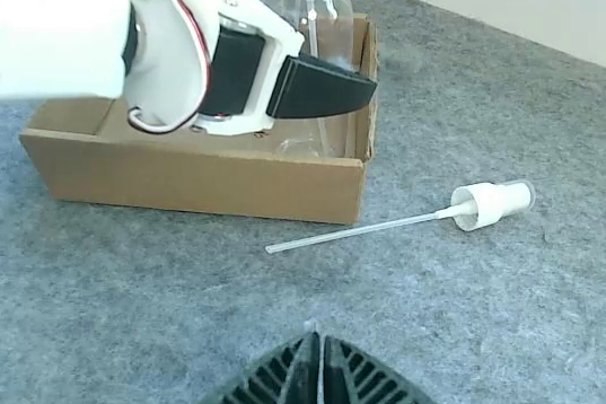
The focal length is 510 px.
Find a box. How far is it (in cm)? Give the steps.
Pixel: (89, 157)
Endpoints: (32, 160), (367, 161)
Size in the image = √((367 - 32)² + (161 - 160)²) = 335 px
Real size ≈ 15.1 cm
Distance = focal length × real size / size in the image = 510 × 15.1 / 335 = 23.0 cm
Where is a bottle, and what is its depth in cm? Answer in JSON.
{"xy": [315, 5], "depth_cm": 22.1}
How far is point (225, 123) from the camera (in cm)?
18.8
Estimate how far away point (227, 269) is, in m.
0.234
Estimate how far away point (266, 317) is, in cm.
21.9
